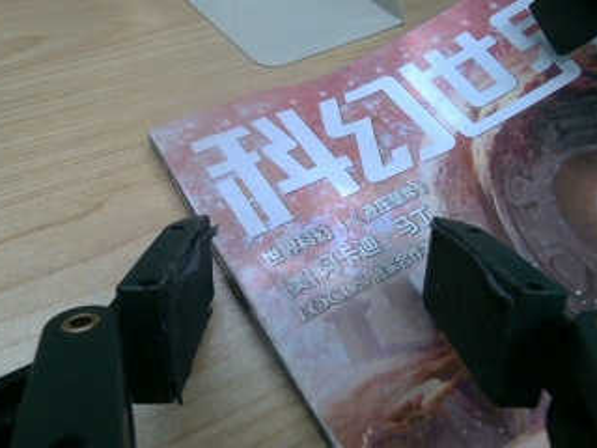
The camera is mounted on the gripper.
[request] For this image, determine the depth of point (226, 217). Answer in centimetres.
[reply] 11.4 cm or so.
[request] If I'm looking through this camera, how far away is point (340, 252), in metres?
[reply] It's roughly 0.112 m from the lens.
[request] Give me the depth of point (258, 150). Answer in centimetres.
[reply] Estimated at 12.9 cm.
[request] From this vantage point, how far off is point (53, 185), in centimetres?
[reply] Point (53, 185) sits about 11.8 cm away.
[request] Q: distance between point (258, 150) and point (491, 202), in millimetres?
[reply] Roughly 75 mm in a straight line.
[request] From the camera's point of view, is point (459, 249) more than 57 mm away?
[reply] Yep.
